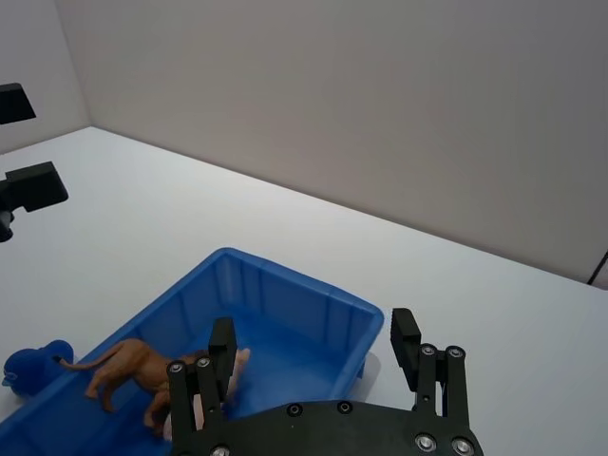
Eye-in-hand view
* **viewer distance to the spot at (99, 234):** 51.6 cm
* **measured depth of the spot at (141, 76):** 68.2 cm
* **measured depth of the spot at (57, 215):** 54.9 cm
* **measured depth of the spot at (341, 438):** 10.2 cm
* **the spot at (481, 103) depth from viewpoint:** 41.8 cm
